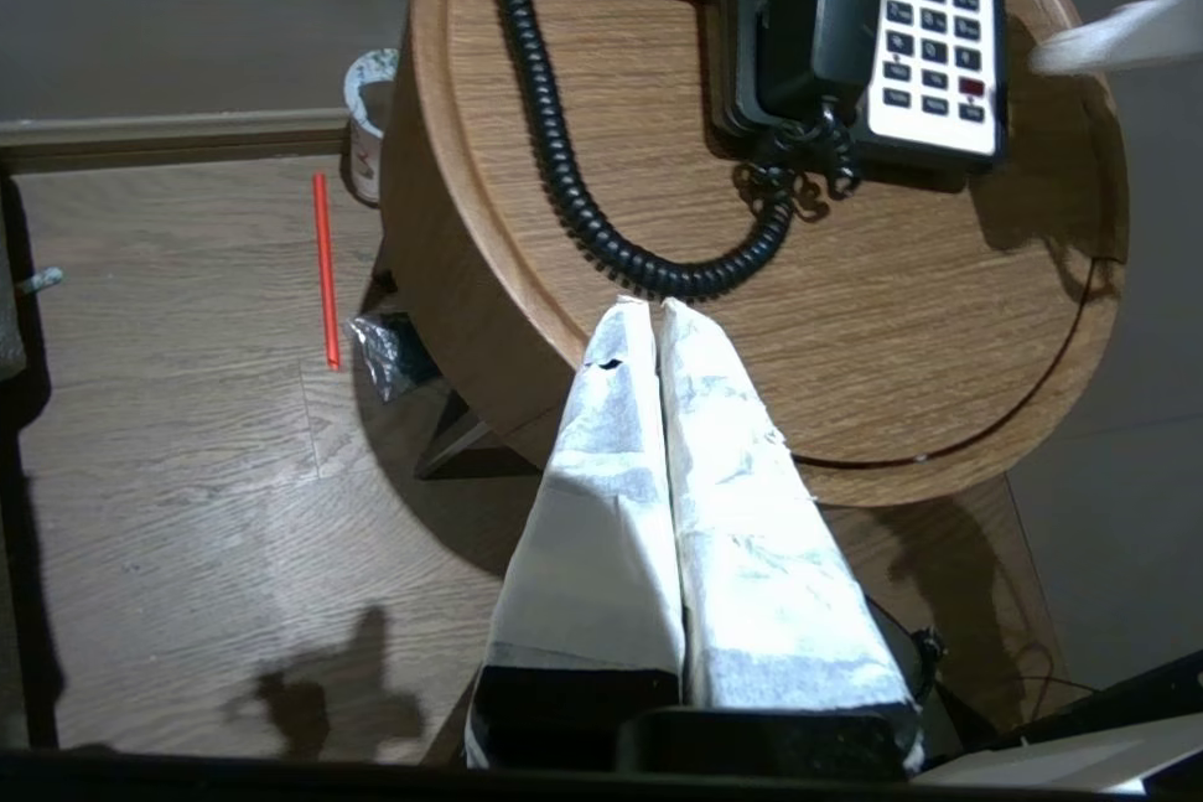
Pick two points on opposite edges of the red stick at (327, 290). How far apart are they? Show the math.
Actual size ≈ 23.7 cm
Edges: (318, 172), (334, 370)
Size in the image = √((334 − 318)² + (370 − 172)²) = 199 px
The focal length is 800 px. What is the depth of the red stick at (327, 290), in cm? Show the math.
Distance from the camera = focal length × actual size ÷ size in the image = 800 × 23.7 ÷ 199 = 95.3 cm
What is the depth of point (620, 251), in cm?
33.7
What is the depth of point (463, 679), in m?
0.86
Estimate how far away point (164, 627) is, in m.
0.78
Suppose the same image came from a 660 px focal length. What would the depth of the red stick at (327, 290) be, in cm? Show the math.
Distance from the camera = focal length × actual size ÷ size in the image = 660 × 23.7 ÷ 199 = 78.6 cm
